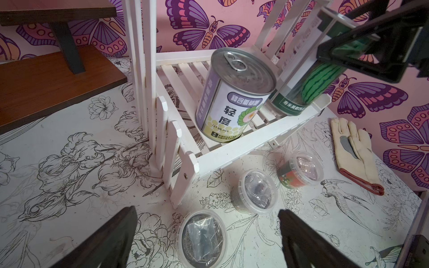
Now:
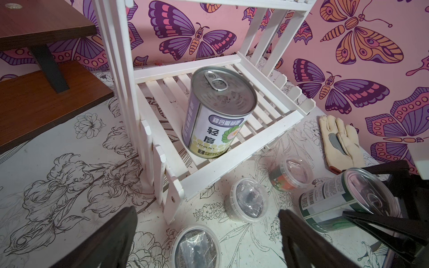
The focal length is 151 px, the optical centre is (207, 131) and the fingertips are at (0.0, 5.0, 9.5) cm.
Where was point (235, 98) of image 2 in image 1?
[255, 79]
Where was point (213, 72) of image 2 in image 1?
[233, 53]
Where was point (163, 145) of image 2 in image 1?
[179, 121]
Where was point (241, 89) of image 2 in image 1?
[260, 72]
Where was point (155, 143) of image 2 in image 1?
[171, 119]
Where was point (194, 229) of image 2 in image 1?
[202, 214]
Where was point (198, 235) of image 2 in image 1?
[205, 219]
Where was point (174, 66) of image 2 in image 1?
[190, 52]
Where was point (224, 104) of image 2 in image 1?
[244, 83]
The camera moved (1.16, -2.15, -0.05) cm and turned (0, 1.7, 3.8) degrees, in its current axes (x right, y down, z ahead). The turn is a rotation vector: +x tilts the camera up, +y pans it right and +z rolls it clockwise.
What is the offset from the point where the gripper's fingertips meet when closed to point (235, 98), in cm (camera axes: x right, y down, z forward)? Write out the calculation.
Match in image 1: (255, 79)
Lens distortion: small
Corrected for the turn = (255, 79) rotated by (0, -1.7, -3.8) degrees = (247, 77)
Disparity in y = 77 - 98 = -21 px
Pixels from centre = 77 - 131 = -54 px
Depth = (focal length * move down - pixels from centre * move ahead) / disparity = (151 * (-2.15) - (-54) * (-0.05)) / (-21) = (-324.65 - 2.7) / (-21) = -327.35 / (-21) = 15.6 cm
Right of the camera: about 2.9 cm
Down from the camera: about -3.2 cm
From the fingertips = (right, down, depth) - fingertips = (2.9, -3.2, 15.6) - (0.0, 5.0, 9.5) = (2.9, -8.2, 6.1) cm
Between the fingers? no
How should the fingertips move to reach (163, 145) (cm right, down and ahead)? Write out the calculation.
Match in image 1: (179, 121)
Lens distortion: small, but non-square pixels can throw off triangulation
Estimated depth: about 19.7 cm
Right of the camera = (x - centre x) * depth / focal length = (163 - 207) * 19.7 / 151 = -5.7 cm
Down from the camera = (y - centre y) * depth / focal length = (145 - 131) * 19.7 / 151 = 1.8 cm
From the fingertips = (right, down, depth) - fingertips = (-5.7, 1.8, 19.7) - (0.0, 5.0, 9.5) = (-5.7, -3.2, 10.2) cm
Between the fingers? no
